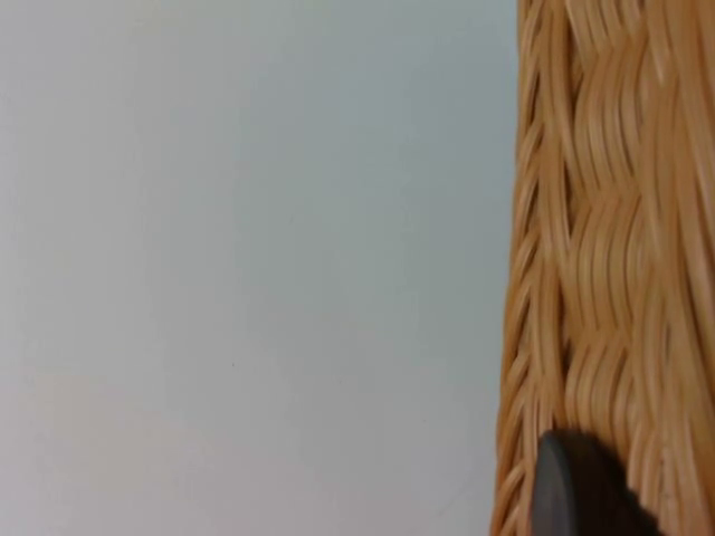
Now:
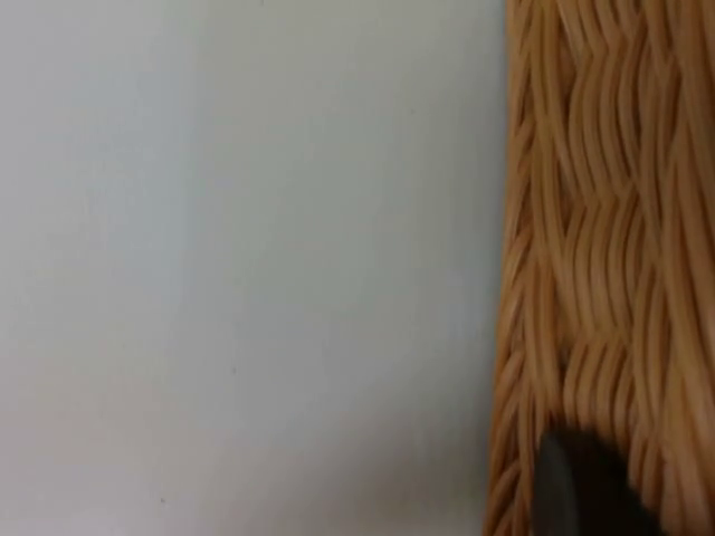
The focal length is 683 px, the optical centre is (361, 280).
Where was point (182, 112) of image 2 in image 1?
[313, 442]
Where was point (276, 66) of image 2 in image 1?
[357, 414]
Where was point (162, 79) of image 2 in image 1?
[304, 429]
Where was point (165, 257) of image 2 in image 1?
[307, 516]
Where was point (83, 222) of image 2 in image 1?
[270, 501]
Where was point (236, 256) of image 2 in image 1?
[341, 513]
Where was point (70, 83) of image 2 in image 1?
[265, 437]
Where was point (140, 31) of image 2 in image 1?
[294, 409]
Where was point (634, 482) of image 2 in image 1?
on the gripper
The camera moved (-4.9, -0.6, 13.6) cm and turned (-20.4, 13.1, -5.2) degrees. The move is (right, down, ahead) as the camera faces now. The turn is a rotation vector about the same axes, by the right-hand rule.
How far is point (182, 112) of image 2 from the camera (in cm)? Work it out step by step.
Match in image 1: (313, 442)
Lens distortion: small
Corrected for the turn = (313, 442) rotated by (20.4, -13.1, 5.2) degrees = (148, 184)
Parallax in y = 184 - 112 = 72 px
Pixels from centre = 184 - 280 = -96 px
Depth = (focal length · move down - pixels from centre · move ahead) / parallax = (683 · (-0.6) - (-96) · 13.6) / 72 = (-409.8 - (-1305.6)) / 72 = 895.8 / 72 = 12.4 cm
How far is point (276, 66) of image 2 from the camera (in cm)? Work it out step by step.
Match in image 1: (357, 414)
Lens distortion: small
Corrected for the turn = (357, 414) rotated by (20.4, -13.1, 5.2) degrees = (196, 159)
Parallax in y = 159 - 66 = 93 px
Pixels from centre = 159 - 280 = -121 px
Depth = (focal length · move down - pixels from centre · move ahead) / parallax = (683 · (-0.6) - (-121) · 13.6) / 93 = (-409.8 - (-1645.6)) / 93 = 1235.8 / 93 = 13.3 cm
